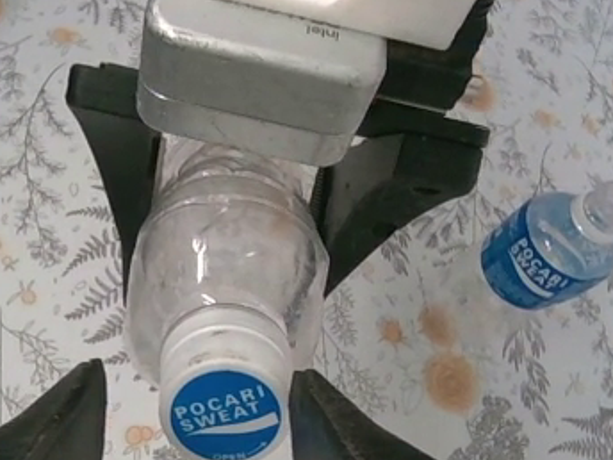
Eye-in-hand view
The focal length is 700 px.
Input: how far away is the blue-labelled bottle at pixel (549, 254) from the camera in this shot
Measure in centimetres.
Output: 41.9 cm
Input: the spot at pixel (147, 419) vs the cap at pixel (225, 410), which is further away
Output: the spot at pixel (147, 419)
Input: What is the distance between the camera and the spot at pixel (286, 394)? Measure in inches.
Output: 6.0 in
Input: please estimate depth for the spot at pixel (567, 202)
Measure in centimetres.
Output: 42.8 cm
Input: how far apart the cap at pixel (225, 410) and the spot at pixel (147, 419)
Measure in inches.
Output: 11.2 in
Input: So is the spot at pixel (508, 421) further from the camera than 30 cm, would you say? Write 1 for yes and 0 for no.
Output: 1
